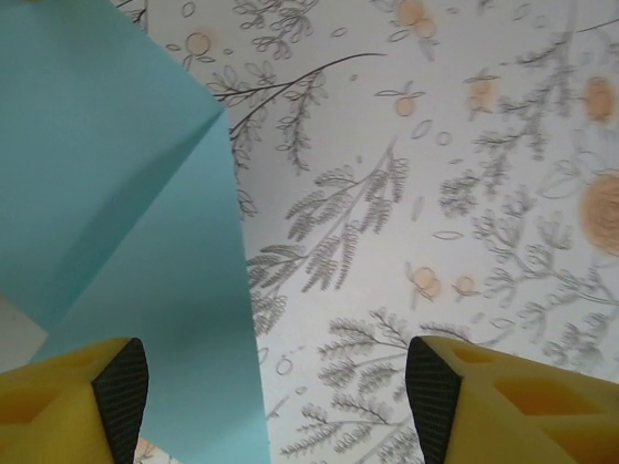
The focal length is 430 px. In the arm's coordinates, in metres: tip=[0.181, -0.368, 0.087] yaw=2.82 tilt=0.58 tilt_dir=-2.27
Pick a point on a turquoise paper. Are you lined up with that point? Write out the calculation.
Turquoise paper: at (71, 169)
Going straight down, the gripper lands at: (247, 325)
Gap right in the picture ≈ -0.050 m
Gap up in the picture ≈ 0.045 m
Picture right, in the arm's axes = (cos(yaw), sin(yaw)) = (cos(2.82), sin(2.82)) = (-0.949, 0.316)
Picture up, in the arm's axes = (-sin(yaw), cos(yaw)) = (-0.316, -0.949)
Move = gap right × picture right + gap up × picture up = -0.050 × (-0.949, 0.316) + 0.045 × (-0.316, -0.949) = (0.033, -0.059) m
Goal = tip + move = (0.181, -0.368) + (0.033, -0.059) = (0.214, -0.427) m
Distance to move = √(0.033² + (-0.059)²) = 0.068 m
Lined up (within 0.02 m)? 0.068 ≥ 0.02, so no
